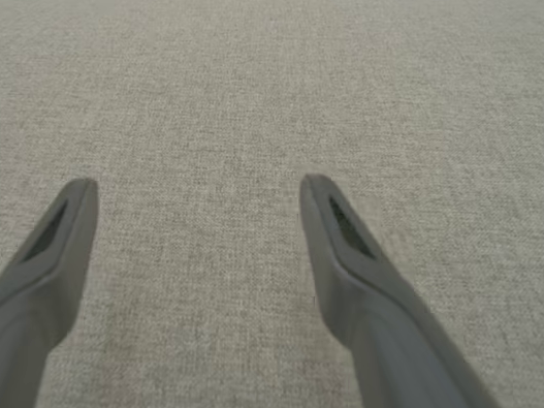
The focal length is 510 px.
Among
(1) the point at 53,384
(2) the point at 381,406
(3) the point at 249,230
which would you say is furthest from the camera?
(3) the point at 249,230

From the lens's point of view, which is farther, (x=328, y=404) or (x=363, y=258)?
(x=328, y=404)

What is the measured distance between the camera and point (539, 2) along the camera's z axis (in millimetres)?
317

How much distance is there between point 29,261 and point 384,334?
0.060m

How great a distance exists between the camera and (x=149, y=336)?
0.437 feet

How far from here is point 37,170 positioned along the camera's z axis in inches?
6.86

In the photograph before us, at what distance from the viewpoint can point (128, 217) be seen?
16.1 cm

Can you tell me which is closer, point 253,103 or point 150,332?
point 150,332

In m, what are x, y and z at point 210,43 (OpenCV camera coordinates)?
(-0.032, -0.083, 0.253)

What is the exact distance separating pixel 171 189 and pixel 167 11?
0.534ft

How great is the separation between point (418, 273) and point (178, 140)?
0.322 ft

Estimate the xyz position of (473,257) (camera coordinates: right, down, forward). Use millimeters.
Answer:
(60, 16, 157)

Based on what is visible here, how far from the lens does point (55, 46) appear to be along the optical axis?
0.812 ft

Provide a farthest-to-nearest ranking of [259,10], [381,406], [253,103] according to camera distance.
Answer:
[259,10] > [253,103] > [381,406]

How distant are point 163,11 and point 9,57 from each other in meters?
0.094

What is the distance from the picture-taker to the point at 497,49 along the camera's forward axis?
0.259 meters

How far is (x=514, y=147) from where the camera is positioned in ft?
0.645

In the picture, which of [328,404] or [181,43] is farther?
[181,43]

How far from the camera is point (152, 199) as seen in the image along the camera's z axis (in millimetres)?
167

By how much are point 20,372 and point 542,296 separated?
137mm

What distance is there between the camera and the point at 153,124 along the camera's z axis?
196mm

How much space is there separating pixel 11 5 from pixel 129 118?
0.169 m

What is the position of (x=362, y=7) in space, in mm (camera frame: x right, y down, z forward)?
(54, -118, 302)
